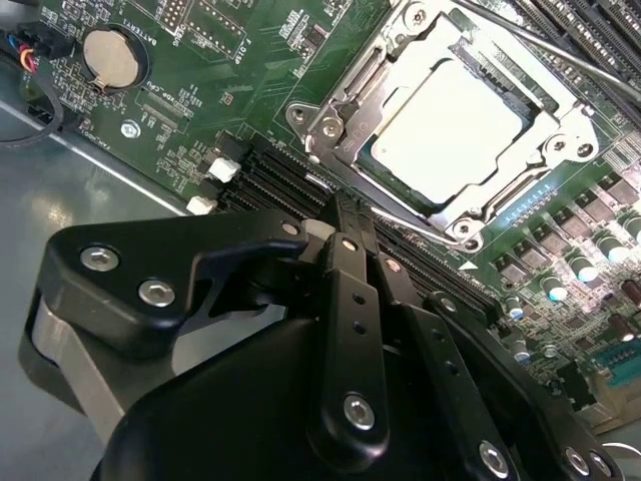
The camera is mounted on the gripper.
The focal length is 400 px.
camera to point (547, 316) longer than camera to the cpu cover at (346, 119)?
Yep
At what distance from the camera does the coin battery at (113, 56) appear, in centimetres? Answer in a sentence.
The depth of the coin battery at (113, 56) is 14.0 centimetres.
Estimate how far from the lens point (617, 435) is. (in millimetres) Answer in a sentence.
Relative to the camera, point (617, 435) sits at a depth of 192 millimetres.
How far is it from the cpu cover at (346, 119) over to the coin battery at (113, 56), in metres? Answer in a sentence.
From the cpu cover at (346, 119) to the coin battery at (113, 56) it is 0.086 metres.
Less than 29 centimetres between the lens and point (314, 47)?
Yep
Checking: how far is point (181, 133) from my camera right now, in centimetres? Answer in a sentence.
Measured from the camera, point (181, 133) is 16.1 centimetres away.
